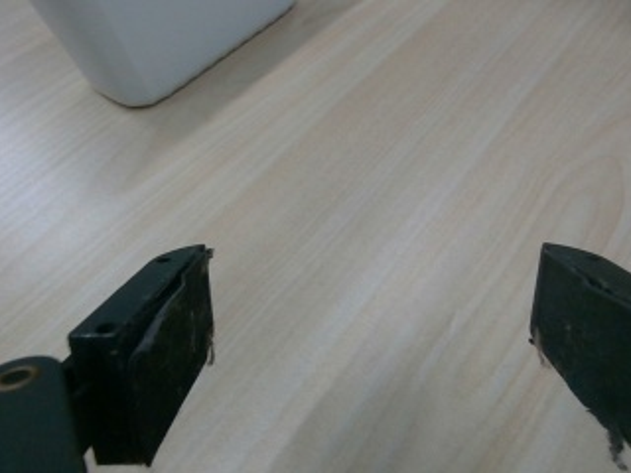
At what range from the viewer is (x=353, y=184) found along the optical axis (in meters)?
0.193

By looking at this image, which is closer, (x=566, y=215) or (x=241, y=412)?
(x=241, y=412)

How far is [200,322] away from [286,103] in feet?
0.552

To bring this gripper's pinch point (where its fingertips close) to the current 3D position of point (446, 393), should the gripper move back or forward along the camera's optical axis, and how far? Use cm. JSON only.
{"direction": "forward", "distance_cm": 2.3}

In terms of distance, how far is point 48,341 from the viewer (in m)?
0.169

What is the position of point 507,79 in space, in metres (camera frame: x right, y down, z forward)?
(0.102, -0.083, 0.219)

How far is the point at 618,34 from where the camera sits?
8.99 inches

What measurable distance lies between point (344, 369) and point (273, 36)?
8.73 inches

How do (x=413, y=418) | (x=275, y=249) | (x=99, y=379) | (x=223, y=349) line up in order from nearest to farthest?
(x=99, y=379) < (x=413, y=418) < (x=223, y=349) < (x=275, y=249)

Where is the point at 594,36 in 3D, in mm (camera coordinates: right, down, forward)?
(157, -113, 230)

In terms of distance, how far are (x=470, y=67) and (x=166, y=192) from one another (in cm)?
17.3

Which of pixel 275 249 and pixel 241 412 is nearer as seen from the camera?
pixel 241 412

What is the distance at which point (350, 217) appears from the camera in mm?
182

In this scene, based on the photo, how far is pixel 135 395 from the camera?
67 mm

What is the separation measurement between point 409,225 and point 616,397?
11.1 centimetres

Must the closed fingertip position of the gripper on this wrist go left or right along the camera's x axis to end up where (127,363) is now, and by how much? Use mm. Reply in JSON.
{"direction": "left", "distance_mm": 45}

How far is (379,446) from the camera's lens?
129mm

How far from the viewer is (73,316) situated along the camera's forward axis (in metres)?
0.175

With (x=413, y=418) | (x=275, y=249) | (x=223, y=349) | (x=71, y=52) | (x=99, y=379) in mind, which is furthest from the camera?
(x=71, y=52)

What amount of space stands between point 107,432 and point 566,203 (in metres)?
0.174

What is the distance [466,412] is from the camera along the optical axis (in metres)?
0.130

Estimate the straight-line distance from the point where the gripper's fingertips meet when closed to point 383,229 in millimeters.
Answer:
66

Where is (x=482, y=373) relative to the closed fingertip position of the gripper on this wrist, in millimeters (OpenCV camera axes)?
(38, 38, 25)

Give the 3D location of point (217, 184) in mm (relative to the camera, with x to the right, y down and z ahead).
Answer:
(-46, -25, 206)

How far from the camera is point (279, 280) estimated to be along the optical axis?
0.169 metres

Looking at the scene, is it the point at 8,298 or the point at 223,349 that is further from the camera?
the point at 8,298

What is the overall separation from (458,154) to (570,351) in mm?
128
